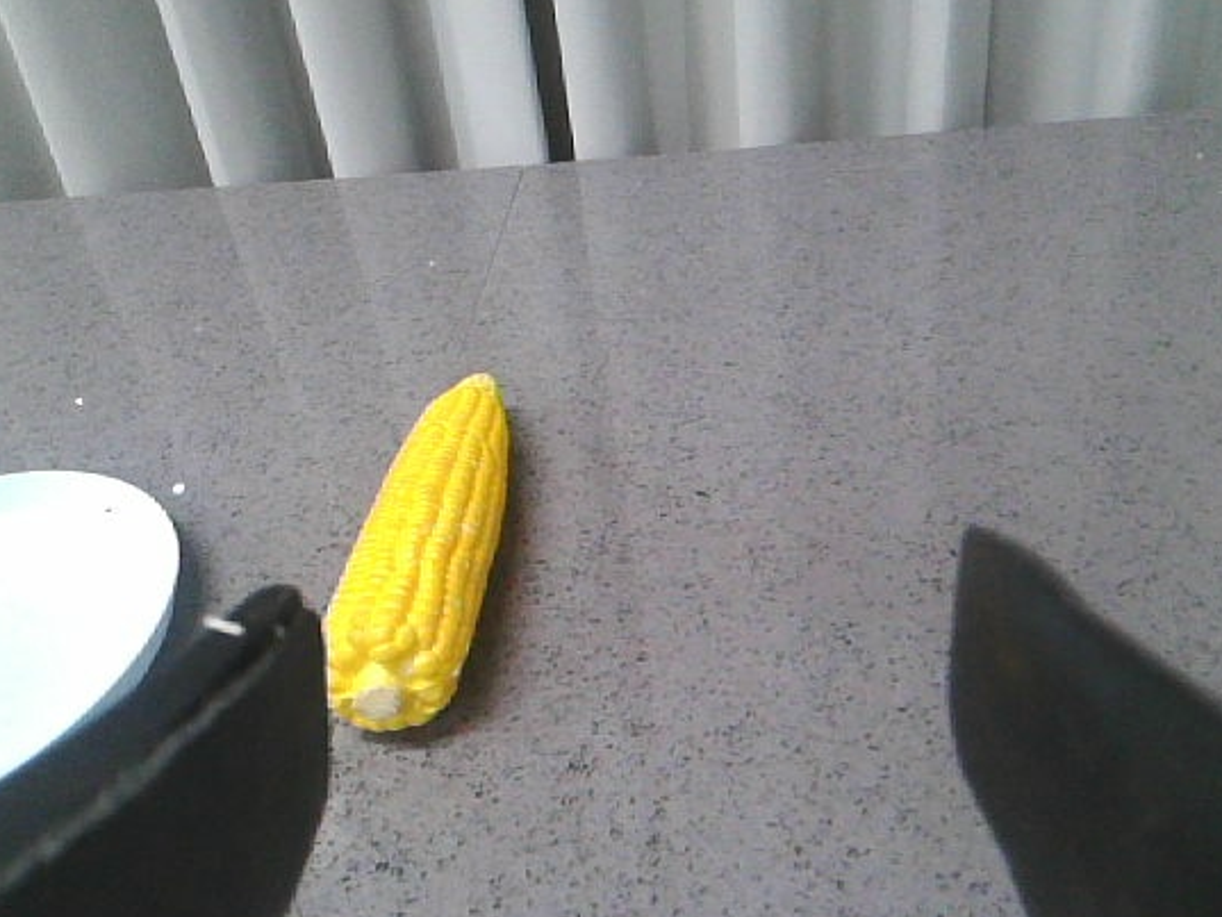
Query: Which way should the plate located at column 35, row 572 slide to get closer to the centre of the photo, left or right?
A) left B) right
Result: B
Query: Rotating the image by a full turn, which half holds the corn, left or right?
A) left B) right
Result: A
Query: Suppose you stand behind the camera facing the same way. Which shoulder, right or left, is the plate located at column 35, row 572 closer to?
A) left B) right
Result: A
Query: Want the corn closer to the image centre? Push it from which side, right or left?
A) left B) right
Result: A
